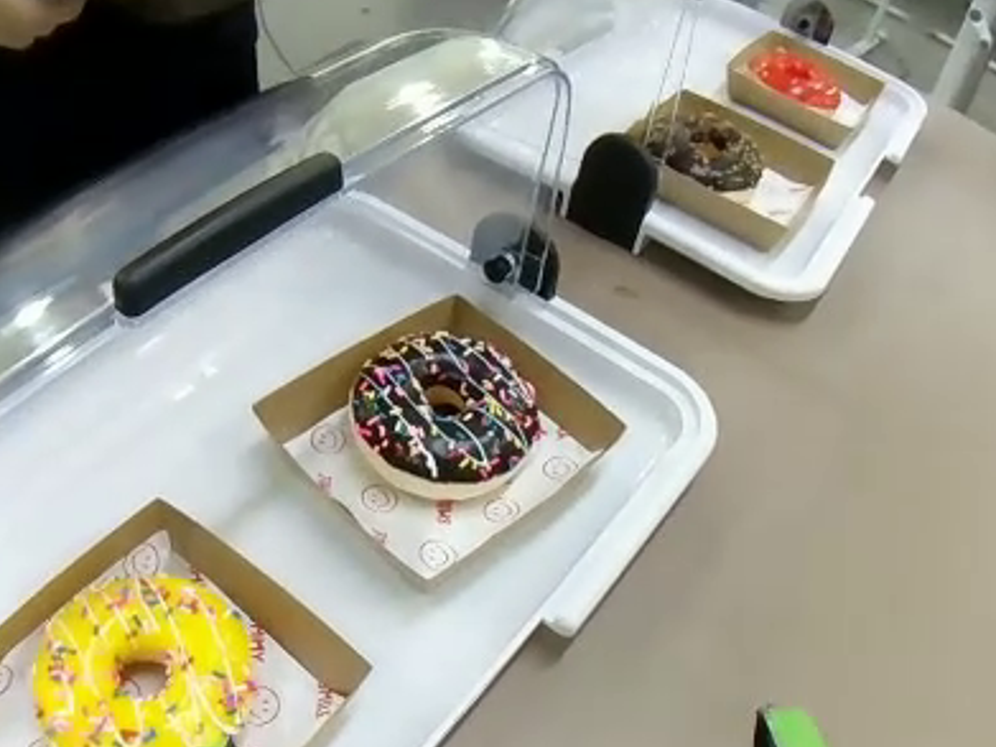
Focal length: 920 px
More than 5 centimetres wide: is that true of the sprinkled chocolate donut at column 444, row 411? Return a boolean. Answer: True
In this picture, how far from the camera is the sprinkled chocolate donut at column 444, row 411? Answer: Around 46.5 centimetres
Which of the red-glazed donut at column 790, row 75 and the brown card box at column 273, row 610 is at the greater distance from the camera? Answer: The red-glazed donut
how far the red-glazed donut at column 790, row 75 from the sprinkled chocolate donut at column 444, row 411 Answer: Around 53.7 centimetres
